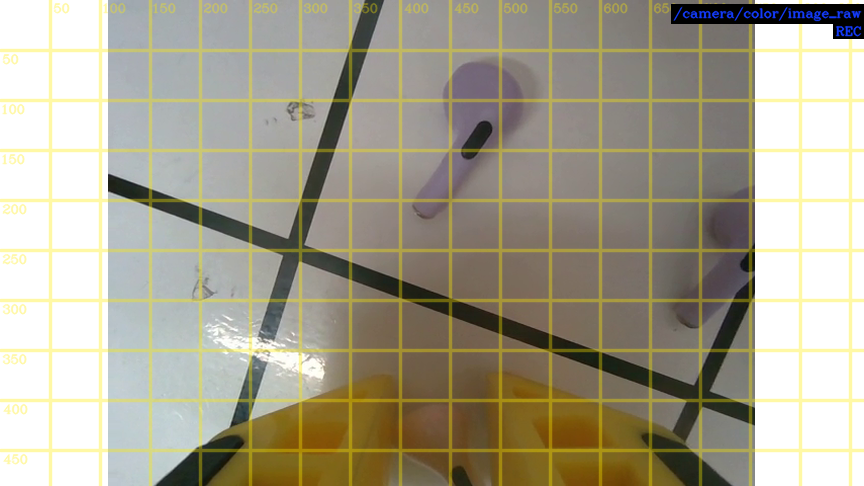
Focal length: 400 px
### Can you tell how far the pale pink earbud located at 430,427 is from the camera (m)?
0.091 m.

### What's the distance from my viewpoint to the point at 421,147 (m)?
0.088 m.

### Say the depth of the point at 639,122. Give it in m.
0.086 m.

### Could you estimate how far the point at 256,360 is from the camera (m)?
0.095 m.

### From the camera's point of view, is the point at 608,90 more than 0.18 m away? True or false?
False.

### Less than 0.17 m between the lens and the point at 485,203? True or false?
True.

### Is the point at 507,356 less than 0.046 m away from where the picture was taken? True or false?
False.

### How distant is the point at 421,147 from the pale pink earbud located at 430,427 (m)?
0.063 m.

